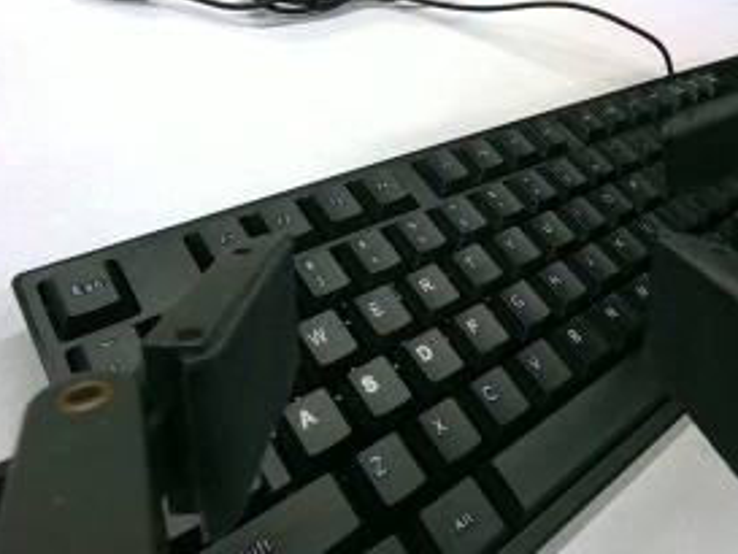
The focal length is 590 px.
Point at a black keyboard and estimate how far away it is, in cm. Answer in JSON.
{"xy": [479, 404], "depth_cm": 16.2}
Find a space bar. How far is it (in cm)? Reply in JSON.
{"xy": [533, 471], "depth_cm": 15.3}
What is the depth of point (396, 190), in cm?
20.4
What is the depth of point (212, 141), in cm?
21.9
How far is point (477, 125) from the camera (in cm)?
27.0
